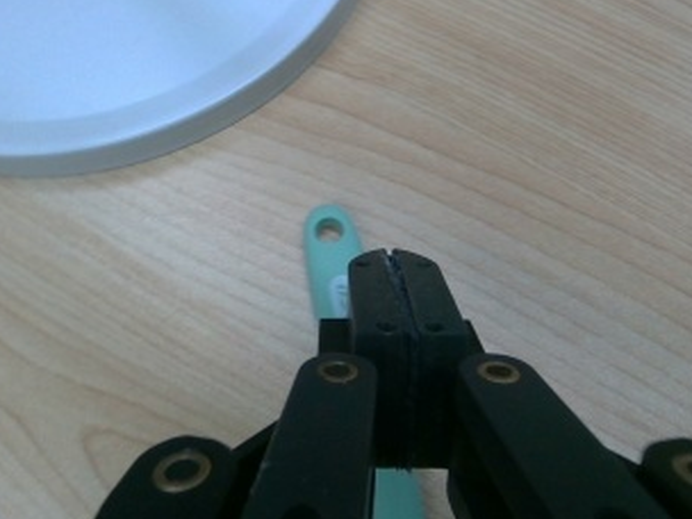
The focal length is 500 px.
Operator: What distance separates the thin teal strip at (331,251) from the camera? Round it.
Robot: 14 centimeters.
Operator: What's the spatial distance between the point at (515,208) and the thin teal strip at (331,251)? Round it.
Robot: 6 centimeters.
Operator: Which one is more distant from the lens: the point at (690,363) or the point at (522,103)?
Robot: The point at (522,103).
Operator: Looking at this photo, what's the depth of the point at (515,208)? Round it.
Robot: 14 centimeters.
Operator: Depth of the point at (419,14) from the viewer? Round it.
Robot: 17 centimeters.
